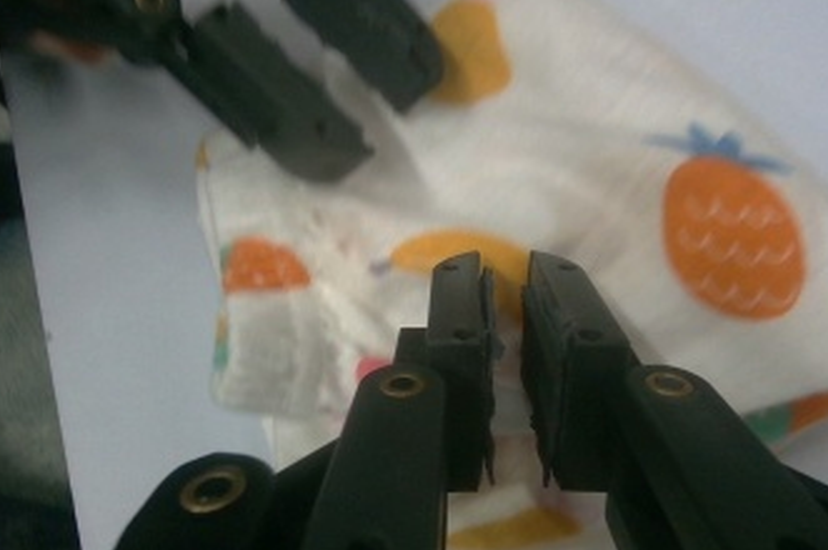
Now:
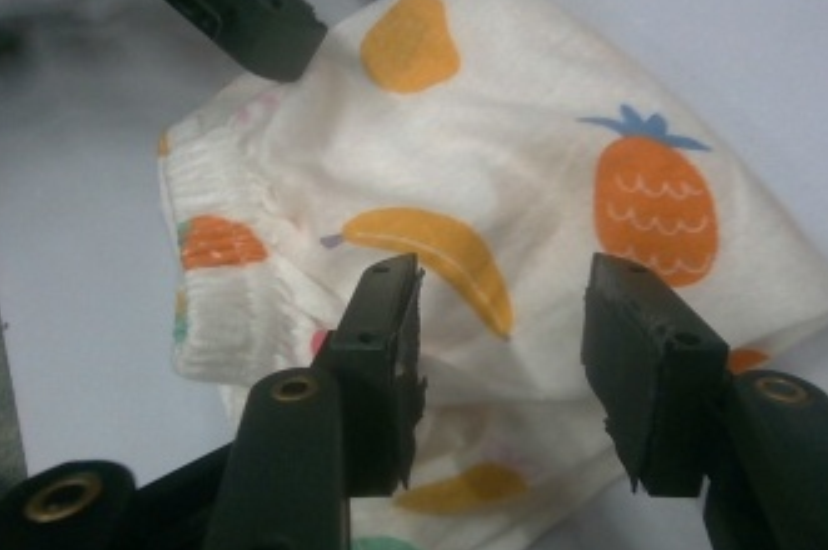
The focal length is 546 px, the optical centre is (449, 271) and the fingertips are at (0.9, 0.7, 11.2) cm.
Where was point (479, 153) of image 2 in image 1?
[535, 173]
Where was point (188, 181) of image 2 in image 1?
[231, 199]
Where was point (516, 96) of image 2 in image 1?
[575, 112]
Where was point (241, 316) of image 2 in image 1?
[284, 343]
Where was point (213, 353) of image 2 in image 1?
[255, 382]
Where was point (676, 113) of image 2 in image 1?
[751, 132]
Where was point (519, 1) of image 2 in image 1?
[574, 9]
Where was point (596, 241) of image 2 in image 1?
[668, 268]
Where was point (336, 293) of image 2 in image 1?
[384, 319]
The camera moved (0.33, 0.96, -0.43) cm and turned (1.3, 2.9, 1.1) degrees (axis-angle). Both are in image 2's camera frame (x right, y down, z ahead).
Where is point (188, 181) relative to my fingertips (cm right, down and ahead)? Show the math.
In image 1: (231, 199)
Lens distortion: small
Corrected for the turn = (231, 199) rotated by (-1.3, -2.9, -1.1) degrees = (198, 215)
Disparity in y = 215 - 181 = 34 px
Pixels from centre = 215 - 271 = -56 px
Depth = (focal length * move down - pixels from centre * move ahead) / disparity = (546 * 0.96 - (-56) * (-0.43)) / 34 = (524.16 - 24.08) / 34 = 500.08 / 34 = 14.7 cm
Right of the camera = (x - centre x) * depth / focal length = (188 - 449) * 14.7 / 546 = -7.0 cm
Down from the camera = (y - centre y) * depth / focal length = (181 - 271) * 14.7 / 546 = -2.4 cm
From the fingertips = (right, down, depth) - fingertips = (-7.0, -2.4, 14.7) - (0.9, 0.7, 11.2) = (-7.9, -3.1, 3.5) cm
If I closed now, would that point be between the fingertips? no
